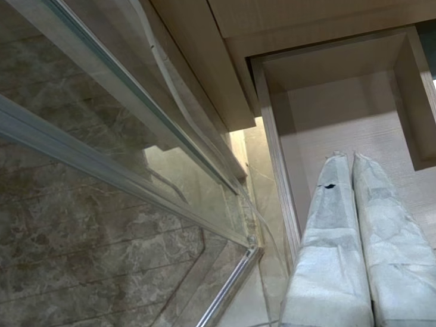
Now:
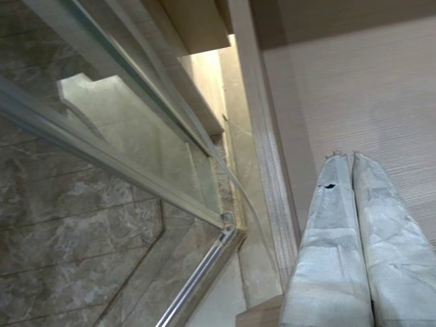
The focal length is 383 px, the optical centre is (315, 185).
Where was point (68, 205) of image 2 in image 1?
[134, 230]
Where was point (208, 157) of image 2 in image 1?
[236, 195]
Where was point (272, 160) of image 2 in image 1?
[294, 220]
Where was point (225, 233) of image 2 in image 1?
[250, 251]
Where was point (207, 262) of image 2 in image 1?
[238, 272]
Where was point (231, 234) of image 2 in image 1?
[254, 251]
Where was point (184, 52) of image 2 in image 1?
[225, 130]
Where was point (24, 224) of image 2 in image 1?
[102, 245]
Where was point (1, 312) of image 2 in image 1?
[91, 308]
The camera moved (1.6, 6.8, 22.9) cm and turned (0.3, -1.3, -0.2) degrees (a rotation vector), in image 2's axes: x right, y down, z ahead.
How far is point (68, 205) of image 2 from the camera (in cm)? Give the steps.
Same point in image 1: (134, 230)
Lens distortion: small
Without the rotation = (134, 230) rotated by (-0.3, 1.3, 0.2) degrees = (144, 231)
Disparity in x = 144 - 68 = 76 px
Pixels from centre = 144 - 315 = -171 px
Depth = (focal length * move right - pixels from centre * move ahead) / disparity = (383 * 1.6 - (-171) * 22.9) / 76 = (612.8 - (-3915.9)) / 76 = 4528.7 / 76 = 59.6 cm
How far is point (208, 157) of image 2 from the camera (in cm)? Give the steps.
Same point in image 1: (236, 195)
Lens distortion: small
Without the rotation = (236, 195) rotated by (-0.3, 1.3, 0.2) degrees = (245, 197)
Disparity in y = 197 - 157 = 40 px
Pixels from centre = 197 - 185 = 12 px
Depth = (focal length * move down - pixels from centre * move ahead) / disparity = (383 * 6.8 - 12 * 22.9) / 40 = (2604.4 - 274.8) / 40 = 2329.6 / 40 = 58.2 cm
